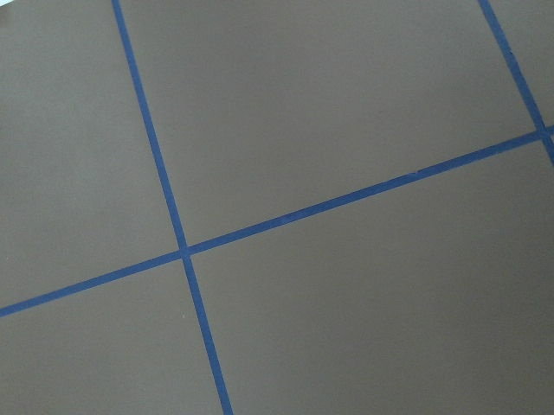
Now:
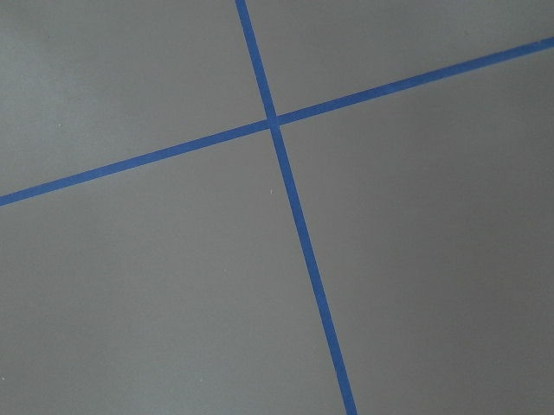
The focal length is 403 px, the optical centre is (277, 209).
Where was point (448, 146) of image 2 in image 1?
[338, 271]
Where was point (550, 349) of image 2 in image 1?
out of view
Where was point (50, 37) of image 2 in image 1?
[0, 182]
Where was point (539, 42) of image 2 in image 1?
[416, 173]
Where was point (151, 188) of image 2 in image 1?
[81, 314]
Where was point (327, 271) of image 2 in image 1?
[234, 391]
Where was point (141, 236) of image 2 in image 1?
[73, 359]
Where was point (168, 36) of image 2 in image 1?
[95, 179]
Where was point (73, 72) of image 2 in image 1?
[17, 212]
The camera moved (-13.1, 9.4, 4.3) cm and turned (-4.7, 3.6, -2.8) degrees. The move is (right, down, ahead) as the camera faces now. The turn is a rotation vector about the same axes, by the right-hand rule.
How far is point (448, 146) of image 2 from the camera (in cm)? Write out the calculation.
In image 1: (338, 271)
Lens distortion: small
Corrected for the turn = (338, 271) rotated by (4.7, -3.6, 2.8) degrees = (310, 239)
Shift in x = 310 - 448 = -138 px
Pixels from centre = 310 - 277 = 33 px
Depth = (focal length · move right - pixels from centre · move ahead) / shift = (403 · (-13.1) - 33 · 4.3) / (-138) = (-5279.3 - 141.9) / (-138) = -5421.2 / (-138) = 39.3 cm
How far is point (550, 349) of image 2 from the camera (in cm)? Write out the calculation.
In image 1: out of view, so can't triangulate
Depth by eye ≈ 37.7 cm
